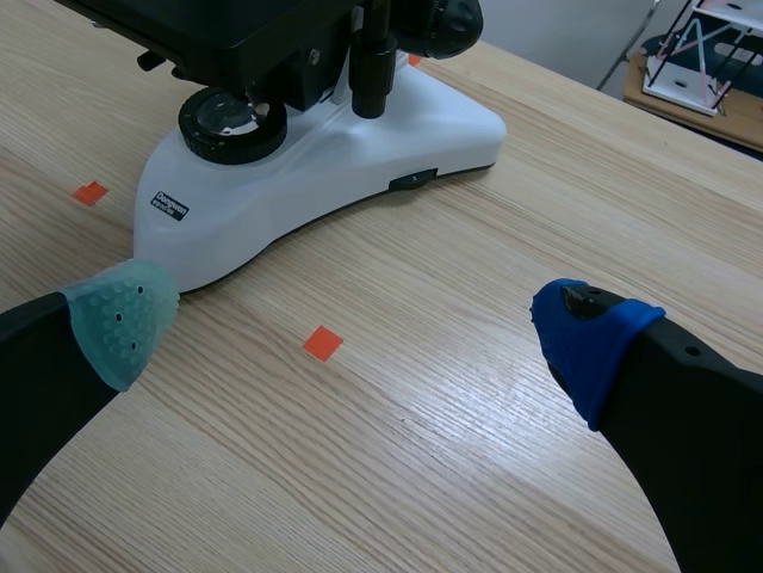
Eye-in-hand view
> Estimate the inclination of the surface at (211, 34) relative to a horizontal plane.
4 degrees
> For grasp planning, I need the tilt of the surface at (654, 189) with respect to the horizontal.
0 degrees
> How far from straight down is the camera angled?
31 degrees
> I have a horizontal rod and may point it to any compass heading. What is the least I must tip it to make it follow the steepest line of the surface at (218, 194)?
25 degrees
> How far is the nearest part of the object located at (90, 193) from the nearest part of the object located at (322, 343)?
19.6 cm
